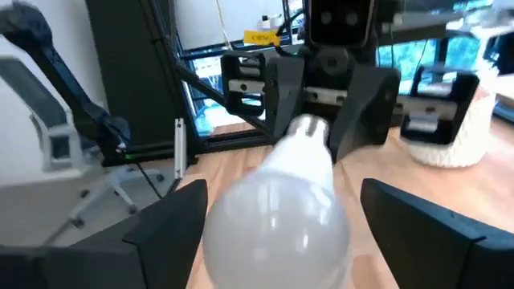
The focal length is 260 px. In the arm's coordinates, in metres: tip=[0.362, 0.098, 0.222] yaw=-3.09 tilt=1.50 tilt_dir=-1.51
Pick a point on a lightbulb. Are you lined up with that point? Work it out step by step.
Lightbulb: at (276, 213)
Going straight down, the gripper lands at: (287, 189)
Offset right in the picture ≈ -0.004 m
Offset up in the picture ≈ -0.025 m
Picture right, in the arm's axes = (cos(yaw), sin(yaw)) = (cos(-3.09), sin(-3.09)) = (-0.999, -0.052)
Picture up, in the arm's axes = (-sin(yaw), cos(yaw)) = (0.052, -0.999)
Move = offset right × picture right + offset up × picture up = -0.004 × (-0.999, -0.052) + (-0.025) × (0.052, -0.999) = (0.003, 0.025) m
Goal = tip + move = (0.362, 0.098) + (0.003, 0.025) = (0.365, 0.123) m
Distance to move = √(0.003² + 0.025²) = 0.025 m
Lined up (within 0.02 m)? 0.025 ≥ 0.02, so no
